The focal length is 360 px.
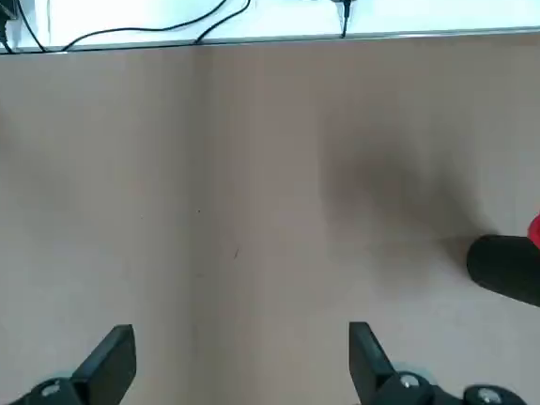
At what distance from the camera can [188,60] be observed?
0.66 metres

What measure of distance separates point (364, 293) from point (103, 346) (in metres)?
0.57

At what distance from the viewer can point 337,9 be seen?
66.7 centimetres

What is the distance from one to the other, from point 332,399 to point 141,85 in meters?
0.65

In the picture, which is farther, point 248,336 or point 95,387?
point 248,336

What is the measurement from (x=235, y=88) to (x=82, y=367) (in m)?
0.60

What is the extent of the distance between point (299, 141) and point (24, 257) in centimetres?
53.0

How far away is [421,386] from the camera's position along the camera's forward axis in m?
0.09

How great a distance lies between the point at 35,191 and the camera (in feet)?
2.11

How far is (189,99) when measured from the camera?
0.65m

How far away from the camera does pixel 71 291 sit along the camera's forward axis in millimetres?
634

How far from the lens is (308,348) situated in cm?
63.0

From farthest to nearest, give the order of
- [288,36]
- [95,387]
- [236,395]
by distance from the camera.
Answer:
[288,36] → [236,395] → [95,387]

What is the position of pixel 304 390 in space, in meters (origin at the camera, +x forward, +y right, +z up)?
(0.626, 0.060, -0.323)

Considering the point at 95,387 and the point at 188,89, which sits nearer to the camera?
the point at 95,387

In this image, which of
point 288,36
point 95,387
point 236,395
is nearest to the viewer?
point 95,387

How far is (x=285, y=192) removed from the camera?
2.113 feet

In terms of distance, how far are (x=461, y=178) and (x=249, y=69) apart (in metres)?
0.43

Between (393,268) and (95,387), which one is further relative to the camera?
(393,268)

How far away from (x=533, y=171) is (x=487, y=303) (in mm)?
247

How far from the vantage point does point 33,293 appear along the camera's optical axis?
63.4 centimetres

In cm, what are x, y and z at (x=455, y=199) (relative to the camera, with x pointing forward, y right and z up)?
(64.4, 32.9, 0.5)

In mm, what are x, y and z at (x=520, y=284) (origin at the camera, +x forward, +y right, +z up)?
(496, 341, -111)
